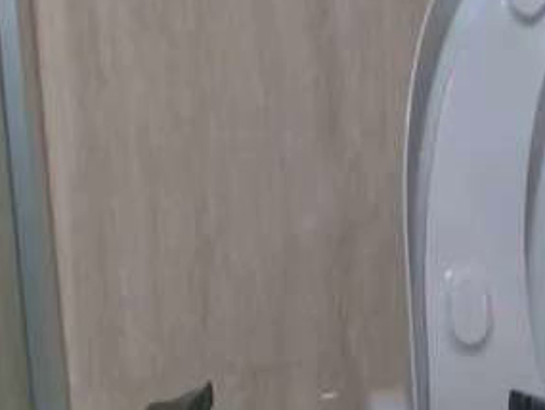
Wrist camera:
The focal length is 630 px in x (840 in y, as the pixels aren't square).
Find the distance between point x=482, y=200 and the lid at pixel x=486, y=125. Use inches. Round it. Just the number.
2

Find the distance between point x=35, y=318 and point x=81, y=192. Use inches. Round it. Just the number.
5

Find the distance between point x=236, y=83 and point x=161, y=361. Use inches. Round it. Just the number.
11

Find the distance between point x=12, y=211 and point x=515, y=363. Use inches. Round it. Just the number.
24

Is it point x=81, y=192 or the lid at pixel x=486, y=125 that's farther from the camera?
point x=81, y=192

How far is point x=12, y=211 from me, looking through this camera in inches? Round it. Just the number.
32

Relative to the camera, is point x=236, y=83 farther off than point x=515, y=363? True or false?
true

